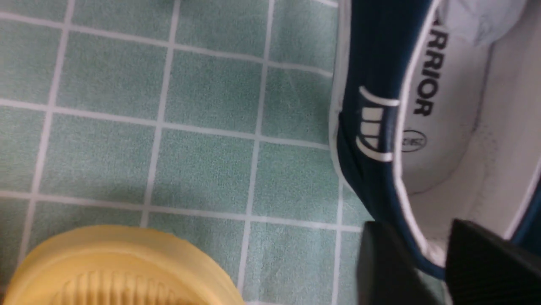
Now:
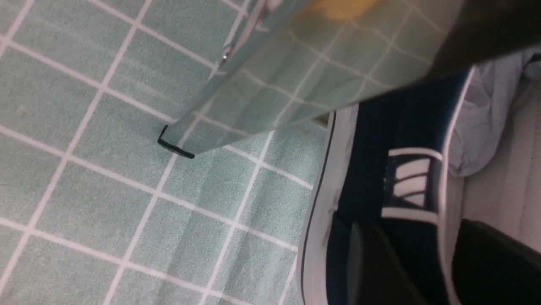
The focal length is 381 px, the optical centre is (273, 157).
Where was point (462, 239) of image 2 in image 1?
on the gripper
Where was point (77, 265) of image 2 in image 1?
[113, 134]
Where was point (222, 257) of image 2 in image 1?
[263, 100]
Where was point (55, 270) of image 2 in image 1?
[91, 143]
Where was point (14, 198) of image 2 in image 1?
[27, 78]
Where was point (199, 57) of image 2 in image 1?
out of view
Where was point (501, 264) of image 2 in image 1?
on the gripper
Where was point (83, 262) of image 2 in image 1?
[117, 129]
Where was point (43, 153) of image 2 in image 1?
[42, 28]
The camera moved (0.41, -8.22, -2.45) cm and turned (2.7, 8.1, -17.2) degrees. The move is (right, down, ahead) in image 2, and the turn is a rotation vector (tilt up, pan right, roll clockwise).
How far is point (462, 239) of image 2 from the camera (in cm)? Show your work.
Match in image 1: it moves with the camera, so can't triangulate
Estimated depth ≈ 11.2 cm
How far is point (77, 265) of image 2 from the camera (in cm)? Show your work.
Match in image 1: (113, 134)
Lens distortion: small
Corrected for the turn = (113, 134) rotated by (-2.7, -8.1, 17.2) degrees = (60, 93)
Disparity in y = 93 − 265 = -172 px
Pixels from centre = 93 − 157 = -64 px
Depth = (focal length × move down − pixels from centre × move ahead) ÷ disparity = (381 × (-8.22) − (-64) × (-2.45)) ÷ (-172) = (-3131.82 − 156.8) ÷ (-172) = -3288.62 ÷ (-172) = 19.1 cm
